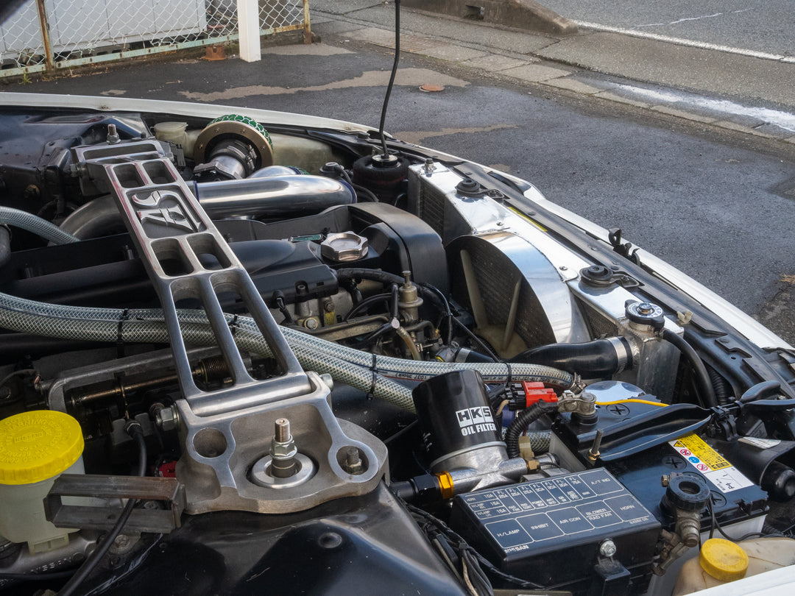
Operator: What distance is the mounting bolt seen at column 283, row 450 from the camera at? [cm] Roughly is fine. Use a full sentence.
Robot: The z-distance from the camera to the mounting bolt seen at column 283, row 450 is 87 cm.
Operator: What distance is the black oil filter canister seen at column 456, row 419 from the camera at? [cm] Roughly is fine. Use a full sentence.
Robot: The z-distance from the camera to the black oil filter canister seen at column 456, row 419 is 105 cm.
Operator: What distance is the car battery seen at column 663, row 463 from the camera at? [cm] Roughly is fine. Use a full sentence.
Robot: The z-distance from the camera to the car battery seen at column 663, row 463 is 104 cm.
Operator: What distance is the surface at column 457, row 424 from the camera at? [cm] Roughly is fine. Use a full sentence.
Robot: The z-distance from the camera to the surface at column 457, row 424 is 105 cm.
Operator: What distance is the yellow cap seen at column 723, row 559 from the camera at? [cm] Roughly is fine. Use a full sentence.
Robot: The z-distance from the camera to the yellow cap seen at column 723, row 559 is 94 cm.
Operator: What distance is the surface at column 133, row 378 from the camera at? [cm] Roughly is fine. Use a full sentence.
Robot: The z-distance from the camera to the surface at column 133, row 378 is 106 cm.
Operator: Now find how far the black oil filter canister seen at column 456, row 419 is from the yellow cap seen at column 723, row 559. [cm] Roughly is fine. Use a full sentence.
Robot: The yellow cap seen at column 723, row 559 and the black oil filter canister seen at column 456, row 419 are 26 cm apart.
